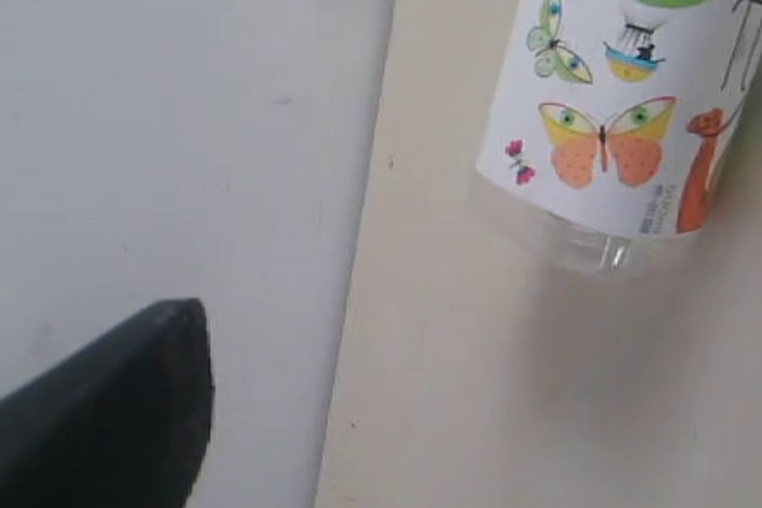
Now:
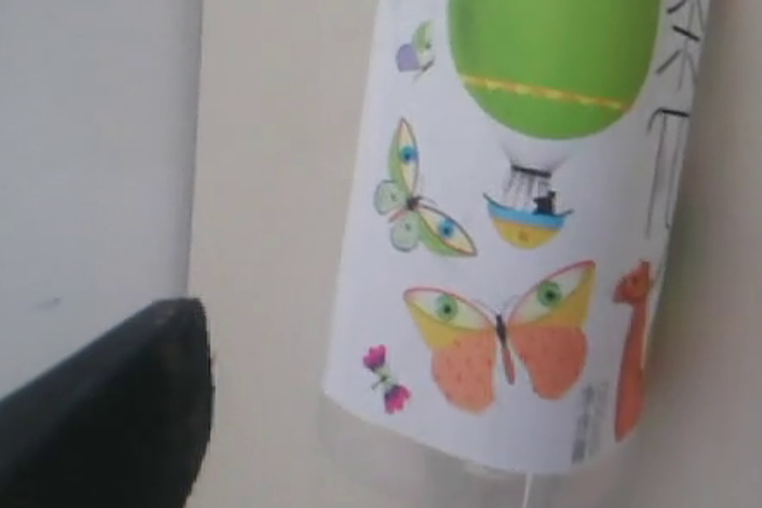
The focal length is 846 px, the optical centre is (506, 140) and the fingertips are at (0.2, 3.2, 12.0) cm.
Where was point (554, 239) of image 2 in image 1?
[649, 78]
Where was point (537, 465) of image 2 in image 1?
[615, 230]
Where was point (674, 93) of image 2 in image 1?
out of view
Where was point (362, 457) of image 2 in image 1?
[498, 214]
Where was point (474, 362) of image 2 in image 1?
[581, 155]
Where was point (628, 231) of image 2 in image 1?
[706, 82]
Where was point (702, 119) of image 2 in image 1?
out of view
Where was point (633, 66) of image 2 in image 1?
out of view
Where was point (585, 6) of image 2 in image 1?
out of view
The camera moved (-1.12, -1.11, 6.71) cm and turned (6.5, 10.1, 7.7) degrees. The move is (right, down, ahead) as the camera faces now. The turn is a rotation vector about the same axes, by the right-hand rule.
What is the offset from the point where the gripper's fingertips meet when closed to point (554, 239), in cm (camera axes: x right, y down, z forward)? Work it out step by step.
Match in image 1: (649, 78)
Lens distortion: small
Without the rotation = (649, 78) rotated by (-6.5, -10.1, -7.7) degrees = (496, 166)
Parallax in y = 166 - 239 = -73 px
Pixels from centre = 166 - 140 = 26 px
Depth = (focal length × move down - pixels from centre × move ahead) / parallax = (846 × (-1.11) - 26 × 6.71) / (-73) = (-939.06 - 174.46) / (-73) = -1113.52 / (-73) = 15.3 cm
Right of the camera = (x - centre x) × depth / focal length = (554 - 506) × 15.3 / 846 = 0.9 cm
Down from the camera = (y - centre y) × depth / focal length = (239 - 140) × 15.3 / 846 = 1.8 cm
From the fingertips = (right, down, depth) - fingertips = (0.9, 1.8, 15.3) - (0.2, 3.2, 12.0) = (0.7, -1.4, 3.3) cm
Would closing now pinch that exact spot? no
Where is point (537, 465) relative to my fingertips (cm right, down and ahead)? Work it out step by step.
Match in image 1: (615, 230)
Lens distortion: small
Without the rotation = (615, 230) rotated by (-6.5, -10.1, -7.7) degrees = (484, 322)
Parallax in y = 322 - 465 = -143 px
Pixels from centre = 322 - 140 = 182 px
Depth = (focal length × move down - pixels from centre × move ahead) / parallax = (846 × (-1.11) - 182 × 6.71) / (-143) = (-939.06 - 1221.22) / (-143) = -2160.28 / (-143) = 15.1 cm
Right of the camera = (x - centre x) × depth / focal length = (537 - 506) × 15.1 / 846 = 0.6 cm
Down from the camera = (y - centre y) × depth / focal length = (465 - 140) × 15.1 / 846 = 5.8 cm
From the fingertips = (right, down, depth) - fingertips = (0.6, 5.8, 15.1) - (0.2, 3.2, 12.0) = (0.4, 2.6, 3.1) cm
Would closing now pinch that exact spot? no
